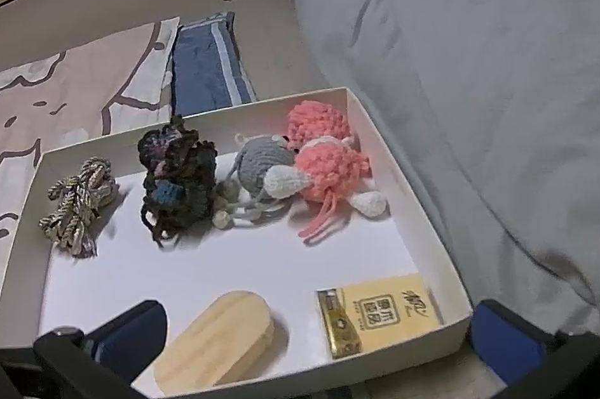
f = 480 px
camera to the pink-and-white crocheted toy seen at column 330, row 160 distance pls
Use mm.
Roughly 371 millimetres.
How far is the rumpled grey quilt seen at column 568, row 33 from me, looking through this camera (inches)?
Roughly 11 inches.
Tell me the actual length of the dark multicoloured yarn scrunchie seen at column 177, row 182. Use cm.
Roughly 10 centimetres.
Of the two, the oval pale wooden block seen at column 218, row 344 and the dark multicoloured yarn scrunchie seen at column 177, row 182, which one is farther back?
The dark multicoloured yarn scrunchie.
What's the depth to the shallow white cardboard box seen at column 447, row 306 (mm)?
Roughly 294 millimetres.
